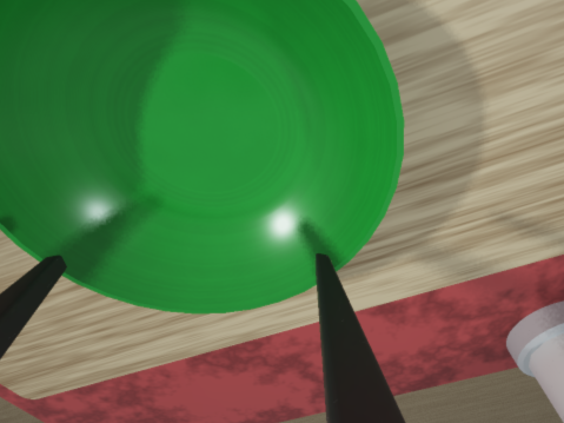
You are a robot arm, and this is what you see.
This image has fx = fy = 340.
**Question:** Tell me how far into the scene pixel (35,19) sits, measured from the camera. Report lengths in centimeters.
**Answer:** Looks like 13.0 cm.

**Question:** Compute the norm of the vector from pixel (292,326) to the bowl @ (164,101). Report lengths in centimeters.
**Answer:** Looks like 20.8 cm.

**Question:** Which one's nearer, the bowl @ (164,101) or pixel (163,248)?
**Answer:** the bowl @ (164,101)

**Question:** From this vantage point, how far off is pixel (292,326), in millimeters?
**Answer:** That's 296 mm.

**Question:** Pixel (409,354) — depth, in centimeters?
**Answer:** Close to 32.4 cm.

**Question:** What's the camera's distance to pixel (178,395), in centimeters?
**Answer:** Roughly 35.8 cm.

